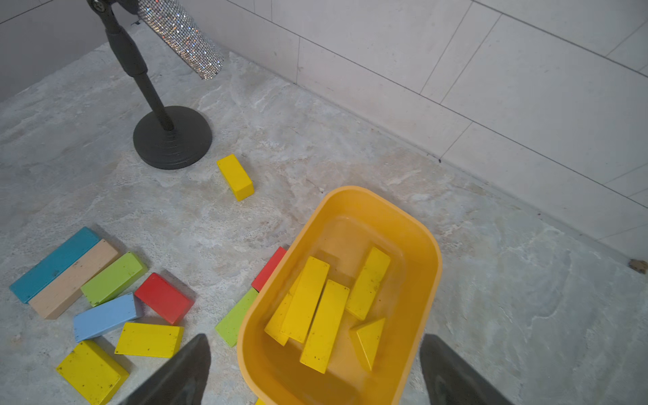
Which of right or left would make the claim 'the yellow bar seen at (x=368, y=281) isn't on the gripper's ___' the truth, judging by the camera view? left
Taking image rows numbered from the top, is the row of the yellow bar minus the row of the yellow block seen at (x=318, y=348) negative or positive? negative
